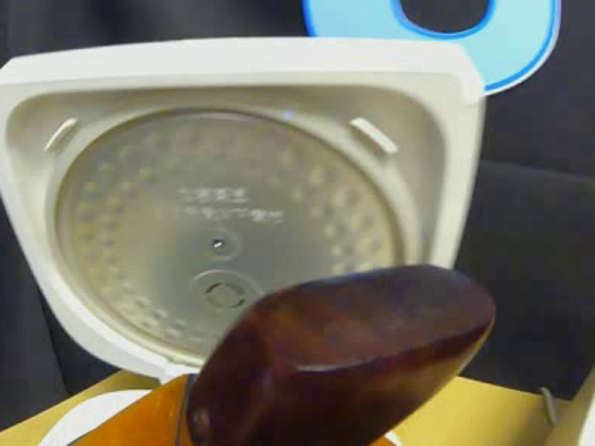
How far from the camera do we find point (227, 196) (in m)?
0.235

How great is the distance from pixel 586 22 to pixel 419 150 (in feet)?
1.162

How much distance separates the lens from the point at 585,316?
1.675ft

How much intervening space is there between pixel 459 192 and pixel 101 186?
172 millimetres

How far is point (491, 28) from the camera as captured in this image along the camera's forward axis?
17.88 inches

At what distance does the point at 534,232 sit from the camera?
0.504 metres

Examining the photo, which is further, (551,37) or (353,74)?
(551,37)

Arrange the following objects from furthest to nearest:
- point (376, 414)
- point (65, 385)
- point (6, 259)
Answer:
point (65, 385) > point (6, 259) > point (376, 414)

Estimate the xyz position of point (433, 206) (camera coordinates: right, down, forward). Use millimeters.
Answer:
(62, -7, 220)

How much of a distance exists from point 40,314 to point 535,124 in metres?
0.796

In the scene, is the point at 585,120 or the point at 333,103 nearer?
the point at 333,103

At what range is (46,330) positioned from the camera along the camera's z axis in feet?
2.545

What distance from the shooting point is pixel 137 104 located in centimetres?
20.4

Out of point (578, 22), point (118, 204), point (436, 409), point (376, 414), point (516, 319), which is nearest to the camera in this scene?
point (376, 414)

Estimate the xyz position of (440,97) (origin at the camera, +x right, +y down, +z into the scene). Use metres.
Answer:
(0.058, -0.054, 0.184)

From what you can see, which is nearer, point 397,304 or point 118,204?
point 397,304

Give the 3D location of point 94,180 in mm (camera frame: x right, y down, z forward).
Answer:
(-102, -23, 232)

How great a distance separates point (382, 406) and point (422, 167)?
0.521ft

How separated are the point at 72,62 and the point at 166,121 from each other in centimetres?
5.9

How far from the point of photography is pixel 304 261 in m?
0.254

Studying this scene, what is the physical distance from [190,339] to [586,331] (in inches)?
18.83

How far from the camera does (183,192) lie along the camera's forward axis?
23.5 cm

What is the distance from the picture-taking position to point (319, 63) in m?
0.185
